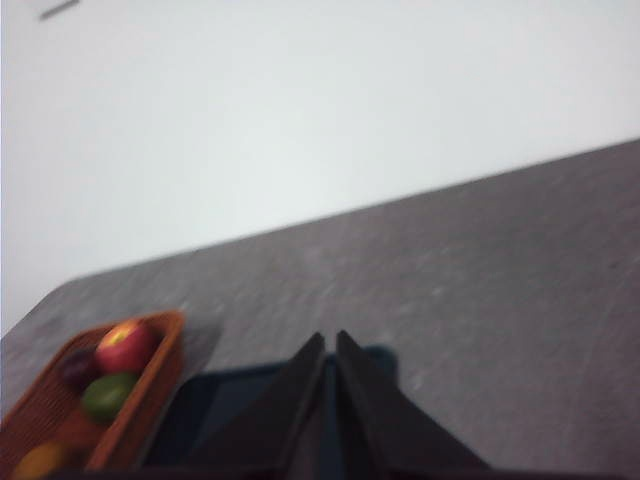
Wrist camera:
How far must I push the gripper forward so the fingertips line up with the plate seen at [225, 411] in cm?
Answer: 28.8 centimeters
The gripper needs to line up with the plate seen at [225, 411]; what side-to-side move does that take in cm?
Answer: 11.2 centimeters left
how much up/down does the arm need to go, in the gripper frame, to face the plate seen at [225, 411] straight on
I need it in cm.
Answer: 28.2 centimeters down
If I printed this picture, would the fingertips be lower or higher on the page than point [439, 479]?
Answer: higher
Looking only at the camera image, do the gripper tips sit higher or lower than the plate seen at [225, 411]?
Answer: higher
